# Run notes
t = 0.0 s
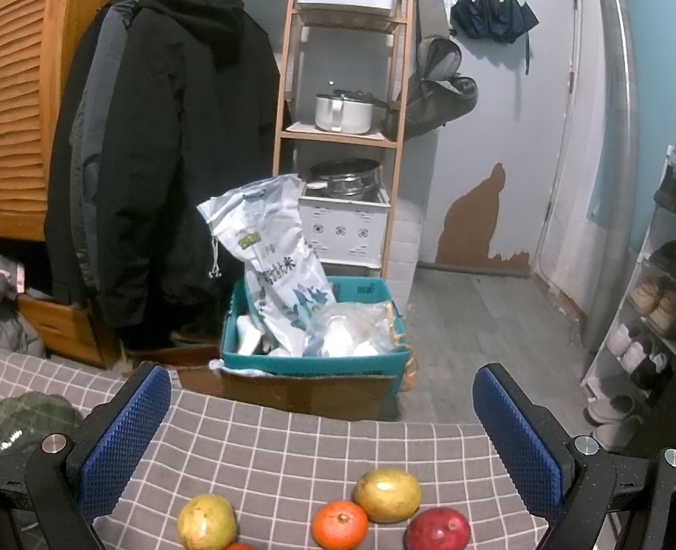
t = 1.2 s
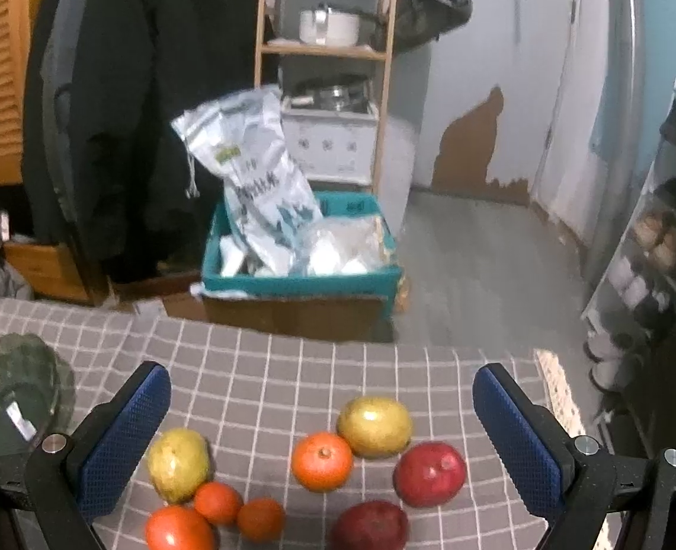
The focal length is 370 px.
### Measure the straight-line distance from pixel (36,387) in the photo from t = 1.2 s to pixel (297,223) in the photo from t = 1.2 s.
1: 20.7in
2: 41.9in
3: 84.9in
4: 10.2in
1

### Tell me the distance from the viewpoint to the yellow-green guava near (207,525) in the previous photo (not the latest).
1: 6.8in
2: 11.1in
2

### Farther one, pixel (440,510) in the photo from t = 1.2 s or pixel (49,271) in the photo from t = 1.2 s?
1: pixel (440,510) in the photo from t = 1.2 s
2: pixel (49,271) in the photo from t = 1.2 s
2

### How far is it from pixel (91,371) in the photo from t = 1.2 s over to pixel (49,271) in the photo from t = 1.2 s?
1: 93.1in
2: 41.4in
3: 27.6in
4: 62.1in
3

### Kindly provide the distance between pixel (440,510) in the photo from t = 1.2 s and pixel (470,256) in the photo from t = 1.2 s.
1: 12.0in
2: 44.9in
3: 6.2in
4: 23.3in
2

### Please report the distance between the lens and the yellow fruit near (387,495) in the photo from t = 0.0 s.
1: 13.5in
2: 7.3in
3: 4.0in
1

